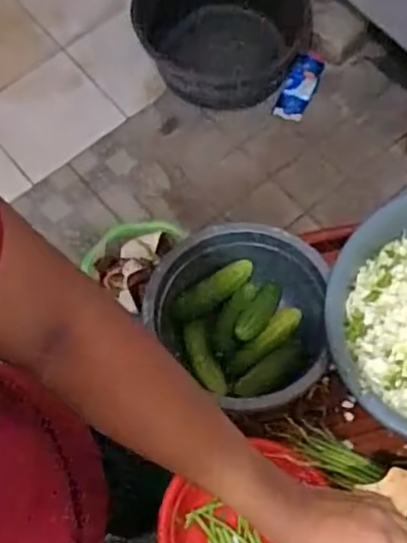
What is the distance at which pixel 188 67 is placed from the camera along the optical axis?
5.753 feet

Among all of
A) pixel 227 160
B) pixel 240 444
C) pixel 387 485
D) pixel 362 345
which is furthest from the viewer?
pixel 227 160

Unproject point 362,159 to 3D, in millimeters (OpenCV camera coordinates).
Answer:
(407, -277, 1700)

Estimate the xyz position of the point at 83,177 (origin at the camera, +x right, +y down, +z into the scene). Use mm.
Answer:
(-298, -226, 1711)

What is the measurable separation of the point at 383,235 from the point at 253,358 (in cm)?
21.3

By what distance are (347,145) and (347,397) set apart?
1.04 meters

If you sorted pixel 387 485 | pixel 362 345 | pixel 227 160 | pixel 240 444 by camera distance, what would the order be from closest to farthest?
pixel 240 444, pixel 387 485, pixel 362 345, pixel 227 160

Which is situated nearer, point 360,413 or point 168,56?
point 360,413

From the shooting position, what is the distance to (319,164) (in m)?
1.72

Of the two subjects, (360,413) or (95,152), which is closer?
(360,413)

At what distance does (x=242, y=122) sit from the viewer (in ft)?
5.66

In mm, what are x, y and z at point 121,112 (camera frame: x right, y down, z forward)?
(-205, -392, 1754)

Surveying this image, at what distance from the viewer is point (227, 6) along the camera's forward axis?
176.8 centimetres

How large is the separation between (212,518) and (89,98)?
51.64 inches

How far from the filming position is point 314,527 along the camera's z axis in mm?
472

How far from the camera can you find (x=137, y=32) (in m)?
1.80

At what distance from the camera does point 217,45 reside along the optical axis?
5.771 ft

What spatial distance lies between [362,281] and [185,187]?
3.236 ft

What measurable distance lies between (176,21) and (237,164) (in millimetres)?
401

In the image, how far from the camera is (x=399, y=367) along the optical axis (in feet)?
2.29

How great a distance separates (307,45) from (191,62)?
0.29 m

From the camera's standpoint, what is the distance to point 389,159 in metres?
1.70
